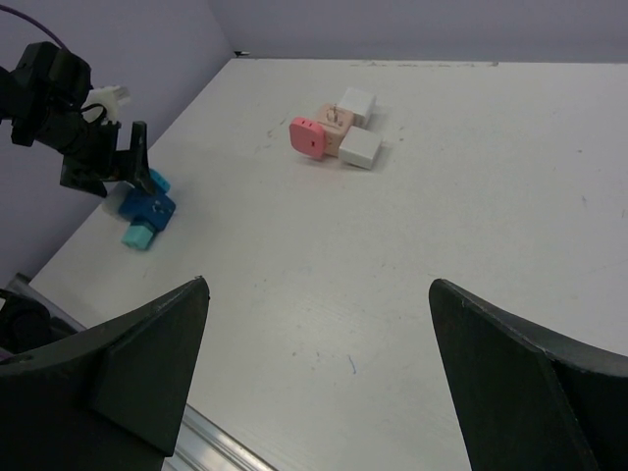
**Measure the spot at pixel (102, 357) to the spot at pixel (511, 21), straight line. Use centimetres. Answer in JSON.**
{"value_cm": 75.2}

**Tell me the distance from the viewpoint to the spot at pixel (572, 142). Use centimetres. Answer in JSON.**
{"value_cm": 51.4}

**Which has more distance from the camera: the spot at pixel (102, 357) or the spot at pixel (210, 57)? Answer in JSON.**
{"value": "spot at pixel (210, 57)"}

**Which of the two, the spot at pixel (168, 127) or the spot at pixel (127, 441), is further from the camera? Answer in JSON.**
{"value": "spot at pixel (168, 127)"}

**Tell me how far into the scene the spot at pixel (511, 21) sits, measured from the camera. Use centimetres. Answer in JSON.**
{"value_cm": 62.1}

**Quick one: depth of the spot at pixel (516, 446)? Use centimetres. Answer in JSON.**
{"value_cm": 8.4}

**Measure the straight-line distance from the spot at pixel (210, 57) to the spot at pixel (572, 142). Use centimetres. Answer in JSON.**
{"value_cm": 84.6}

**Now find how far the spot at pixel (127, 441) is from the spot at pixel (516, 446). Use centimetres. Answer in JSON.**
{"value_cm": 8.8}

